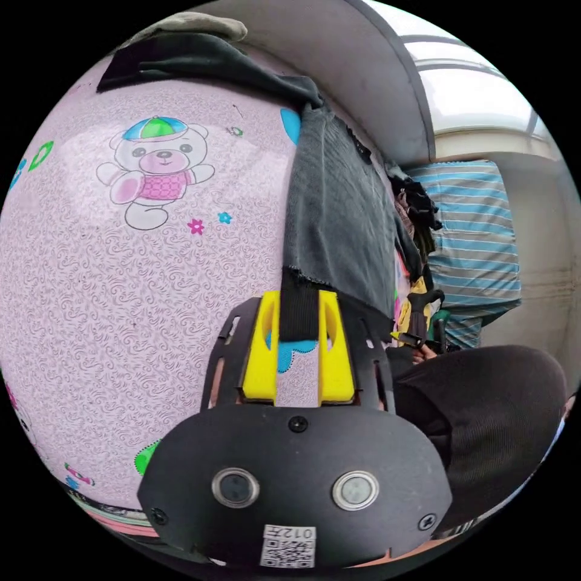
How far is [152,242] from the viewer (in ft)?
0.410

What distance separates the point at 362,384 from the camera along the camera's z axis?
6.3 cm

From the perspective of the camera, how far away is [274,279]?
0.721 ft

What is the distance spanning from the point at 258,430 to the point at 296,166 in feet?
1.154

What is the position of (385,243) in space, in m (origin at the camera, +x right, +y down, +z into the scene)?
(0.351, -0.197, 0.570)

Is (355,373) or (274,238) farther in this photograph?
(274,238)

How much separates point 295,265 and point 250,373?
184 mm

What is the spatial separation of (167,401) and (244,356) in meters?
0.131

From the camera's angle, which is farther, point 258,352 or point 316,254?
point 316,254

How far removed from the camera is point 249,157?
198 millimetres

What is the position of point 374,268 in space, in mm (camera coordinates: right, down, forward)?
(241, -81, 462)

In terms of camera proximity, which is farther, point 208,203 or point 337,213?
point 337,213

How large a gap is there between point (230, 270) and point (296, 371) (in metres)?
0.164

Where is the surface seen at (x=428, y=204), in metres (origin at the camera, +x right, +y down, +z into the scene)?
(0.876, -0.586, 0.792)

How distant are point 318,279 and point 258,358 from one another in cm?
20.6

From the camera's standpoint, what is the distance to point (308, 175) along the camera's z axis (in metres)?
0.272

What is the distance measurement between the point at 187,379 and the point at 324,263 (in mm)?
250

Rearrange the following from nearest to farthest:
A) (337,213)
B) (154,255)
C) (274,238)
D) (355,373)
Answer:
1. (355,373)
2. (154,255)
3. (274,238)
4. (337,213)

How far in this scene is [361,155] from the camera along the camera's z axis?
1.672ft

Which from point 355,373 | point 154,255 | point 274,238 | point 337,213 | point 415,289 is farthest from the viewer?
point 415,289

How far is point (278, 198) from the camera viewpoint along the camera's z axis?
0.232m

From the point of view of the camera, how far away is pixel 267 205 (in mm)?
217

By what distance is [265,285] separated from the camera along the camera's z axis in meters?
0.210
